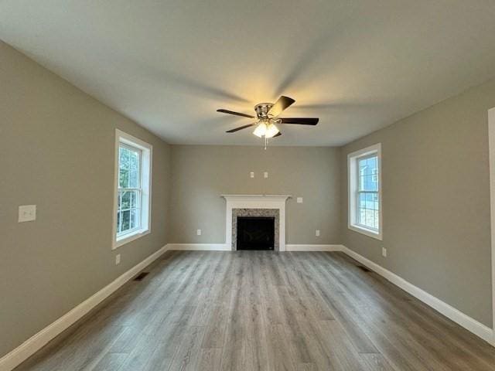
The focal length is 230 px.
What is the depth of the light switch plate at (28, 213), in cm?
182.7
